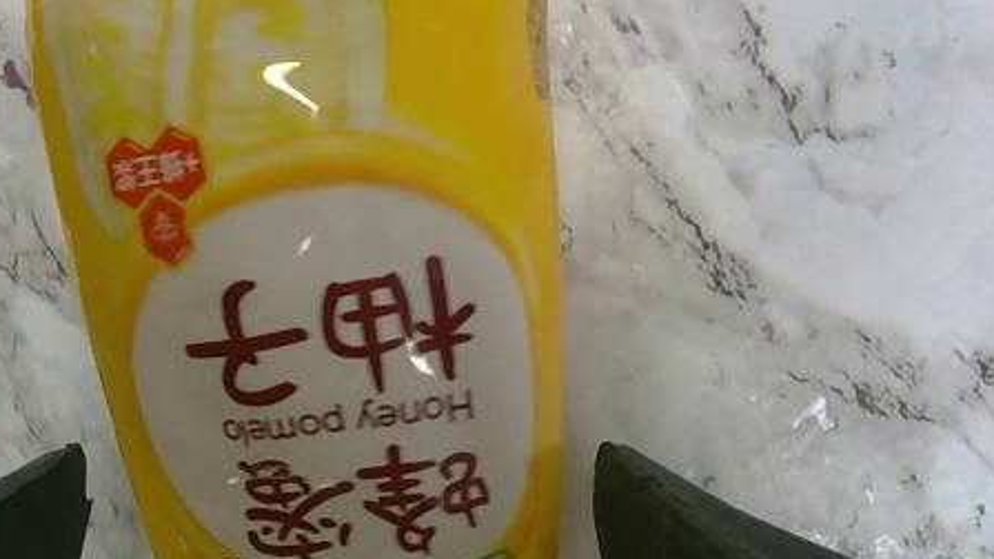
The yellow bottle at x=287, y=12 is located 8 cm from the end effector's fingertips.
